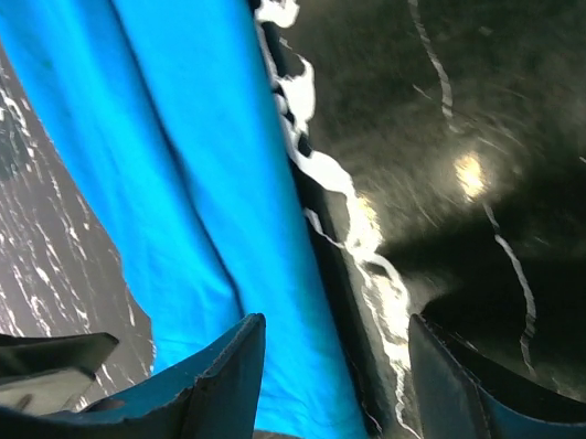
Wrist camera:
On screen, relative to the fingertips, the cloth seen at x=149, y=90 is higher.
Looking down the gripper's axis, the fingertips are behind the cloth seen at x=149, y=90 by 0.102 m.
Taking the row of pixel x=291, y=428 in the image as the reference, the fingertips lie above it.
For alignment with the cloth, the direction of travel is left.
